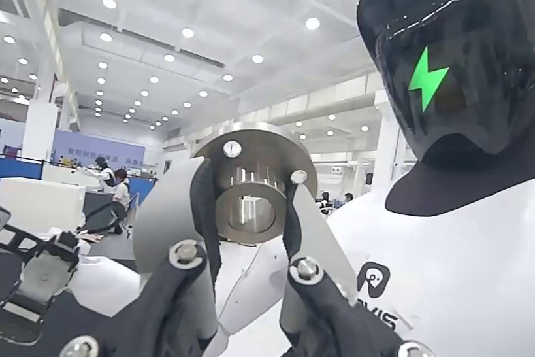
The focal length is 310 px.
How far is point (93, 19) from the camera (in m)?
6.592
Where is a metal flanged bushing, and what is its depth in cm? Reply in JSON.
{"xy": [255, 160], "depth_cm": 12.4}
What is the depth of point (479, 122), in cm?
30.3
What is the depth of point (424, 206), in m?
0.318
